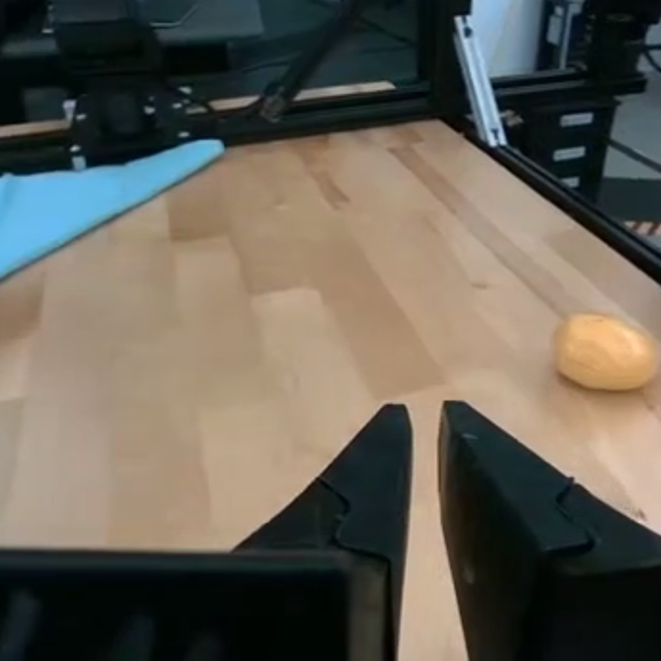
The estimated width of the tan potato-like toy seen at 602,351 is 52 millimeters.
